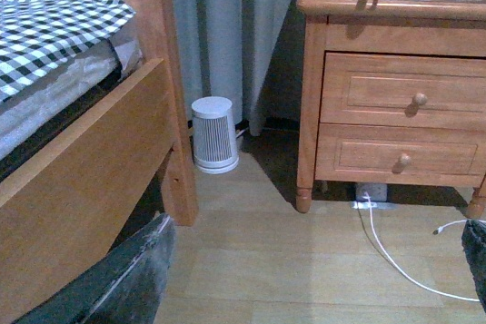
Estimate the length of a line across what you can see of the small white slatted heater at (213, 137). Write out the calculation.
Real span ≈ 21.0 cm
Edges: (208, 97), (218, 173)
Span in pixels = √((218 − 208)² + (173 − 97)²) = 77 px
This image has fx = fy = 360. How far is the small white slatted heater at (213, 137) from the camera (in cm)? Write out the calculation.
Depth = focal length × real span / span in pixels = 360 × 21.0 / 77 = 98.2 cm
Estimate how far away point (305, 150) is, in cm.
80.9
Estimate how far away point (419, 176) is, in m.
0.829
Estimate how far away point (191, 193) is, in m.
0.815
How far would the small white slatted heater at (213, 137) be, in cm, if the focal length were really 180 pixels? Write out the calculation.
Depth = focal length × real span / span in pixels = 180 × 21.0 / 77 = 49.1 cm
